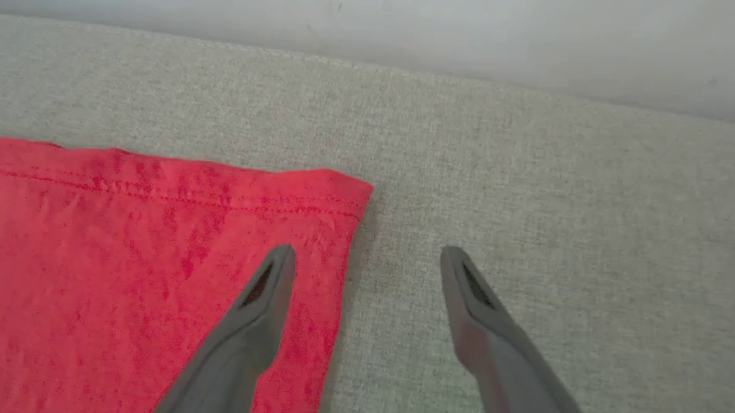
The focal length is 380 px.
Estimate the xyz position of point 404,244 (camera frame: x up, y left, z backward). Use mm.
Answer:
(-16, -15, -158)

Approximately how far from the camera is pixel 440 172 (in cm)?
17.2

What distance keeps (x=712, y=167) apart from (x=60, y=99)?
0.32 meters

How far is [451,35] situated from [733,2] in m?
0.16

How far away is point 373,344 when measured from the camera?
14.3 centimetres

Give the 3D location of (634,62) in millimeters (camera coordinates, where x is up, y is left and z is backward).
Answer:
(102, -188, -264)

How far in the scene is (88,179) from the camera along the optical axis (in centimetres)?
17.0

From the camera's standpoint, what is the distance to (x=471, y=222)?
16.3 centimetres

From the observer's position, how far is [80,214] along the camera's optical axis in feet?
0.53

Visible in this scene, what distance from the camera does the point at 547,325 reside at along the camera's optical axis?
0.482 ft

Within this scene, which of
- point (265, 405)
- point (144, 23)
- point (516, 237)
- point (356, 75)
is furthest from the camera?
point (144, 23)

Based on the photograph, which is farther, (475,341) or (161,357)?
(161,357)

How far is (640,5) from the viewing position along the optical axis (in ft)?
0.73

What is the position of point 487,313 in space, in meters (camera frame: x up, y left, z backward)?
(-0.024, -0.027, -0.086)

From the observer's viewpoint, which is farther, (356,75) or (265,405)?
(356,75)

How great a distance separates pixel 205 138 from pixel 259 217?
0.05m

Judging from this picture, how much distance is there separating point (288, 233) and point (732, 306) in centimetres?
18.6

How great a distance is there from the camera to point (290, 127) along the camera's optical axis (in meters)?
0.18

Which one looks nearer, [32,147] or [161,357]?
[161,357]

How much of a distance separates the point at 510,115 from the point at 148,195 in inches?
6.78

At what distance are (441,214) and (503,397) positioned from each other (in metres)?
0.10

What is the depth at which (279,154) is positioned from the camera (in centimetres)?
17.5

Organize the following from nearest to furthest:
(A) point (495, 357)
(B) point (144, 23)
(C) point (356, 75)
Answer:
(A) point (495, 357)
(C) point (356, 75)
(B) point (144, 23)
